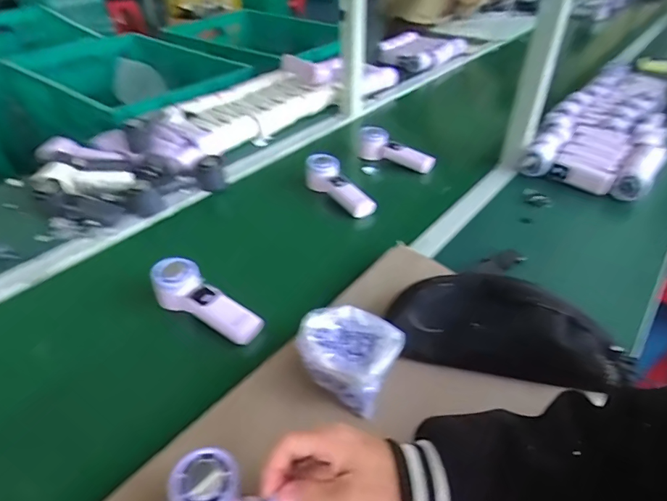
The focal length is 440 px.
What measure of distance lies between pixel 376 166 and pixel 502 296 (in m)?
0.504

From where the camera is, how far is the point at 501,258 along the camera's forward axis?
2.280 feet

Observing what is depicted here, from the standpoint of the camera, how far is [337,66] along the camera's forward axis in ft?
3.710

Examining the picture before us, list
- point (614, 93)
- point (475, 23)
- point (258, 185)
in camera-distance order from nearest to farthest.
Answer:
point (258, 185), point (614, 93), point (475, 23)

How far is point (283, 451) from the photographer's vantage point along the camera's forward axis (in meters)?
0.349

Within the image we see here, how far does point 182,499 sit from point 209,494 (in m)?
0.022

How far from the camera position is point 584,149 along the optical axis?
3.047 feet

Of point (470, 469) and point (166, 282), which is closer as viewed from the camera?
point (470, 469)

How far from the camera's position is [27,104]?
1.364m

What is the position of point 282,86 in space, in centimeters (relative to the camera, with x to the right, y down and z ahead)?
(-13.4, -42.9, 115.6)

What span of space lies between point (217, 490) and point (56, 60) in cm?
162.6

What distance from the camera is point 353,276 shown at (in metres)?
0.817

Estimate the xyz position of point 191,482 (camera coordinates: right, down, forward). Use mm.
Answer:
(-121, 198, 378)

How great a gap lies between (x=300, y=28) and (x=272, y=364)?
4.973 ft

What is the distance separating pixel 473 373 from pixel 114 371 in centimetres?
45.1

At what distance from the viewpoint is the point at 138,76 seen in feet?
5.034

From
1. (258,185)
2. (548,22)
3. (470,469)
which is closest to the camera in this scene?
(470,469)

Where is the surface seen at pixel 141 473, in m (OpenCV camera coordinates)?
(-0.198, 0.230, 0.454)

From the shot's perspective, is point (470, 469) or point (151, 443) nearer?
point (470, 469)

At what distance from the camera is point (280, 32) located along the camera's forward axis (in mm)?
1803

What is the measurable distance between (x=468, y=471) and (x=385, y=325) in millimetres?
181

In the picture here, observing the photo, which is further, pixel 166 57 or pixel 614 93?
pixel 166 57

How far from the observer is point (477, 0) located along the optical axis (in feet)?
5.996
